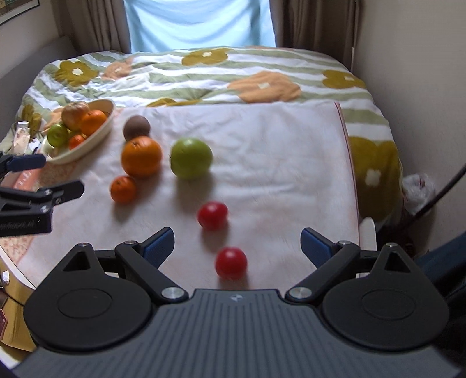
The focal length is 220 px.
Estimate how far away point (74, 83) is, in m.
0.941
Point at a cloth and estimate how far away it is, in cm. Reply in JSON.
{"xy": [277, 140], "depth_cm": 32.3}
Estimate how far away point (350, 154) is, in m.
0.285
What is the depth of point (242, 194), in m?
0.265
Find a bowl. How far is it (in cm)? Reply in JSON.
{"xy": [96, 140], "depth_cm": 32.8}
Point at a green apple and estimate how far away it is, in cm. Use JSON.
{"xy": [191, 158], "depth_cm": 25.5}
